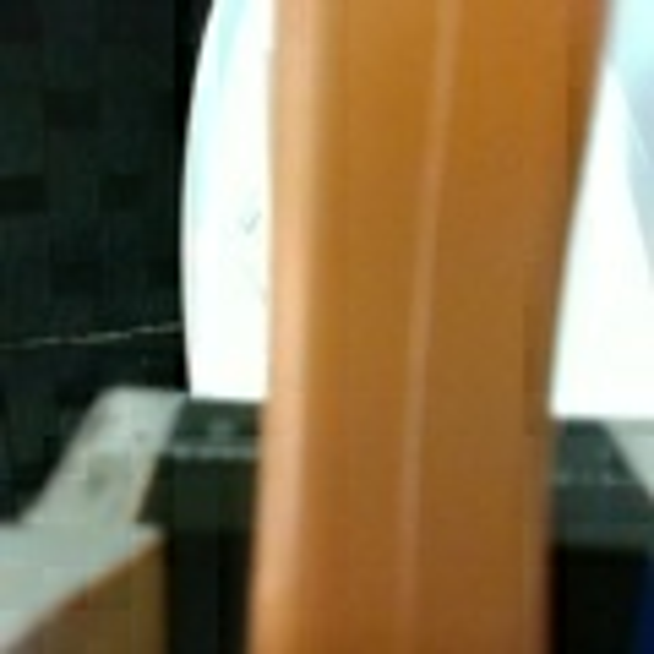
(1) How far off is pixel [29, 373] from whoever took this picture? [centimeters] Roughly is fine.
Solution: Roughly 69 centimeters
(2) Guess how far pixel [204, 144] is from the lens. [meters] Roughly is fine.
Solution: Roughly 0.31 meters
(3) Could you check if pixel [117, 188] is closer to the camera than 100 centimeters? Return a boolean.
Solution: True
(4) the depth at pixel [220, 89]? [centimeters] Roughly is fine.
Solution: Roughly 30 centimeters
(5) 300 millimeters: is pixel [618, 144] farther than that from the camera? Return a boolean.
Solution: False
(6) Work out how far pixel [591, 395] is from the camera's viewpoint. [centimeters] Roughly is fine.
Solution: Roughly 14 centimeters
